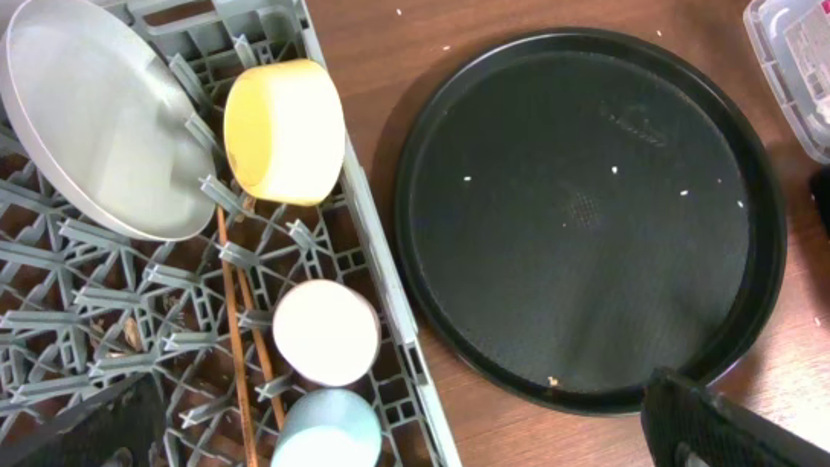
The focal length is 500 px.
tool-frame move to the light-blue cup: 0.046 m to the left, then 0.182 m down, then 0.140 m forward
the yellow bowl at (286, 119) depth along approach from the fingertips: 0.275 m
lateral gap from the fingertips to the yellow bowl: 0.085 m to the left
